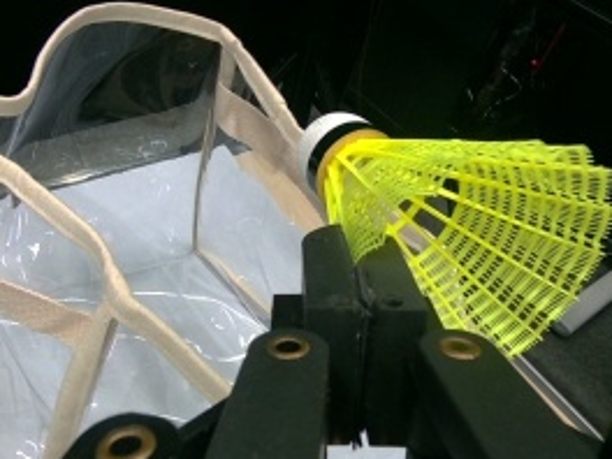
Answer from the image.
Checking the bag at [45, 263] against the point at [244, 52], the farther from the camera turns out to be the bag at [45, 263].
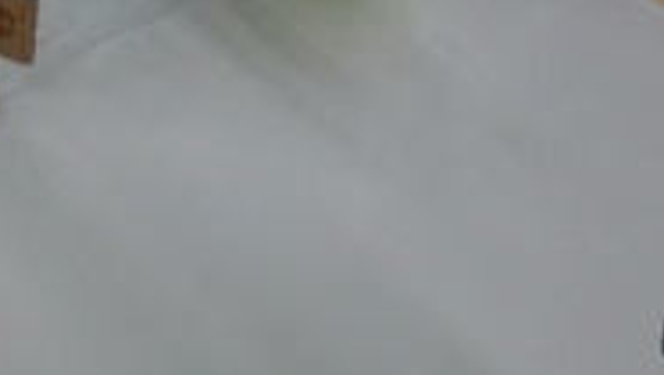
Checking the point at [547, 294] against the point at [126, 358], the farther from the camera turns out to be the point at [547, 294].
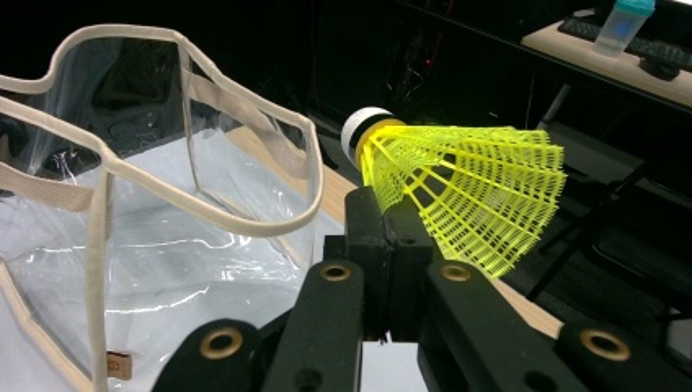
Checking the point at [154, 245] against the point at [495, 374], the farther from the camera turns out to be the point at [154, 245].
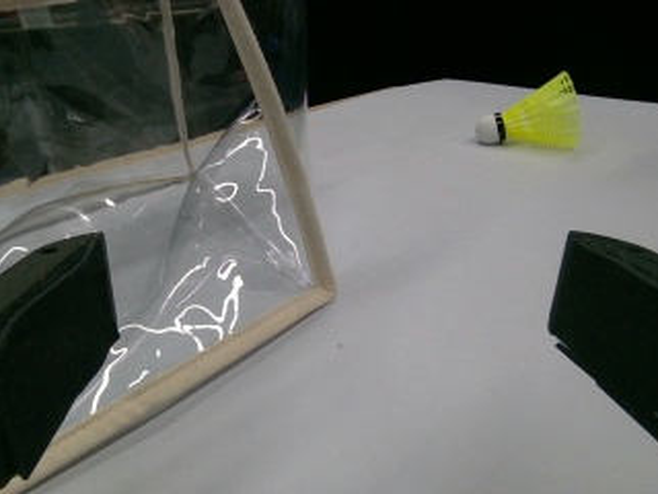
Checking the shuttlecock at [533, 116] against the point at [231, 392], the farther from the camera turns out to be the shuttlecock at [533, 116].
